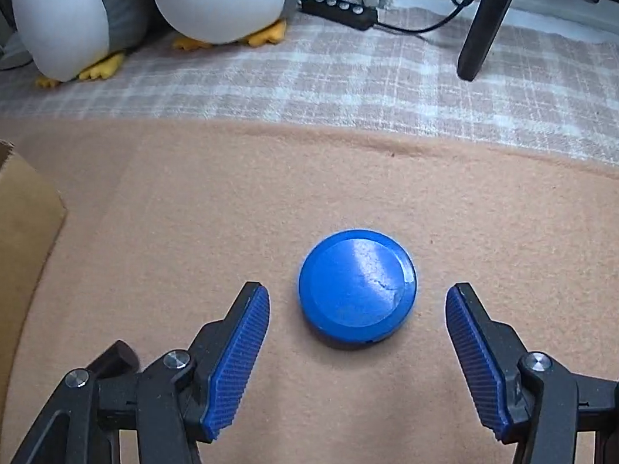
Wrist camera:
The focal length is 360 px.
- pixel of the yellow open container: not in this picture
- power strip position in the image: (337, 8)
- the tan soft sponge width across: not in the image
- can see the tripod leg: yes
